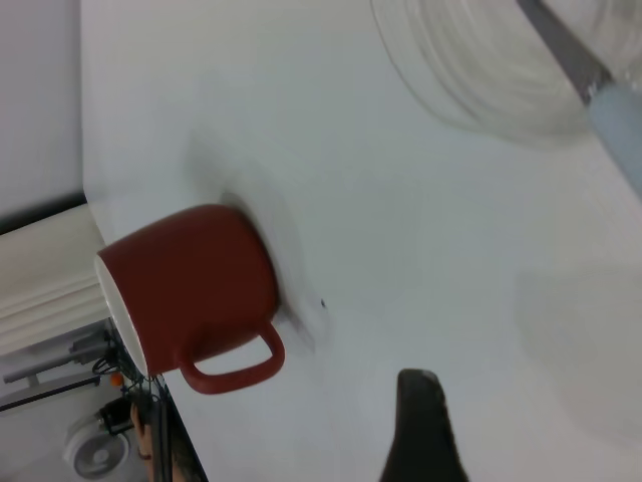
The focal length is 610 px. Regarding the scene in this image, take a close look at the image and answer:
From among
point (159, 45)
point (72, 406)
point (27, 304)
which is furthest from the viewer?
point (72, 406)

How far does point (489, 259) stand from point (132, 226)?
1.847ft

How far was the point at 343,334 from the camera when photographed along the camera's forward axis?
1.055ft

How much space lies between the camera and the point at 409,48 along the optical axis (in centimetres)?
20.0

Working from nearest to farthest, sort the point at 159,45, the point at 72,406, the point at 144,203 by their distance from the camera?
the point at 159,45 → the point at 144,203 → the point at 72,406

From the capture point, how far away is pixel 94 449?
2.794 metres

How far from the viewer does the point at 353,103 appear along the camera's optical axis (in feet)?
0.782

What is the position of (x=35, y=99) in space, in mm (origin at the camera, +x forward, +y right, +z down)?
(667, -304, -160)

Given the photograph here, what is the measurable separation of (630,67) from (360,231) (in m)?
0.143

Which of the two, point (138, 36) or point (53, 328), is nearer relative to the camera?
point (138, 36)

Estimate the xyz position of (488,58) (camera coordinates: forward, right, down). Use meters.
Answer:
(0.174, 0.049, -0.054)

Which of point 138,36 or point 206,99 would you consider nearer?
point 206,99

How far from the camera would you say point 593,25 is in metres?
0.144

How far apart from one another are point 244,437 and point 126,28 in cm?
38.7

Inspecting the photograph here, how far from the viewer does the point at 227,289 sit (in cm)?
35.0

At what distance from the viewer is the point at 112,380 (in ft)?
8.432

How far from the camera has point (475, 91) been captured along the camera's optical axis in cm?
18.3

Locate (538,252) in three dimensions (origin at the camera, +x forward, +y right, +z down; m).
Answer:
(0.185, 0.067, 0.002)

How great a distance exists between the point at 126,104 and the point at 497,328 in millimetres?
417

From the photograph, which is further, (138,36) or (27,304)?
(27,304)

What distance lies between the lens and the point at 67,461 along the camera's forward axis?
9.030 ft

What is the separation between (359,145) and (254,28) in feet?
0.282

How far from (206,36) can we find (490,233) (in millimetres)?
210
